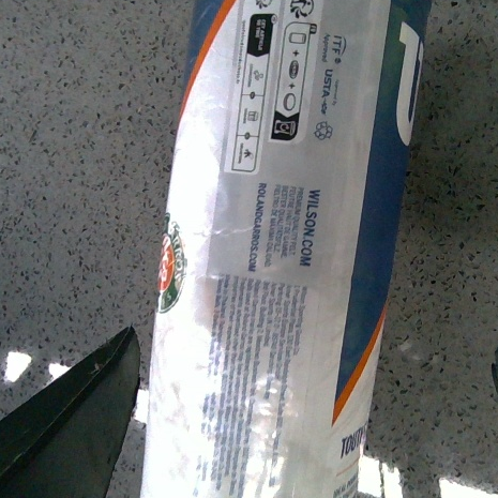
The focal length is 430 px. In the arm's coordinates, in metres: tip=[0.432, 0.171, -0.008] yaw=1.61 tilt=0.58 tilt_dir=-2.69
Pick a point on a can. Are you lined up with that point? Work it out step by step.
Can: pixel (302, 75)
Spot straight below the gripper: (307, 341)
Gap right in the picture: about -0.001 m
Gap up in the picture: about 0.060 m
Picture right, in the arm's axes = (cos(yaw), sin(yaw)) = (cos(1.61), sin(1.61)) = (-0.039, 0.999)
Picture up, in the arm's axes = (-sin(yaw), cos(yaw)) = (-0.999, -0.039)
Move = gap right * picture right + gap up * picture up = -0.001 * (-0.039, 0.999) + 0.060 * (-0.999, -0.039) = (-0.060, -0.003) m
Goal = tip + move = (0.432, 0.171) + (-0.060, -0.003) = (0.372, 0.168) m
Length of the move = sqrt((-0.060)^2 + (-0.003)^2) = 0.060 m
Lined up (within 0.02 m)? 0.060 >= 0.02, so no
